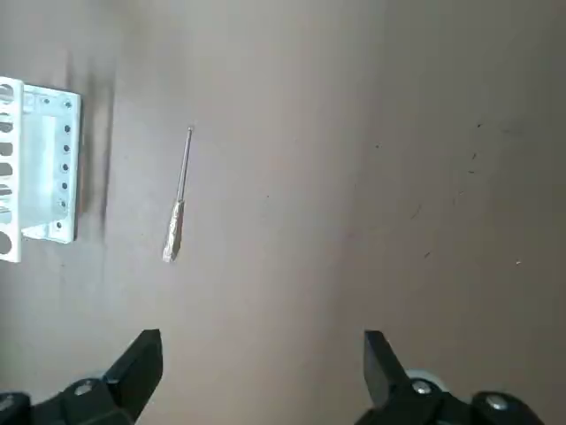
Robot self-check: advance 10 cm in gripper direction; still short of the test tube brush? yes
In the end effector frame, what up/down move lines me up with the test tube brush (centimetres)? 2.1 up
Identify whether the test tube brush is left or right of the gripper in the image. left
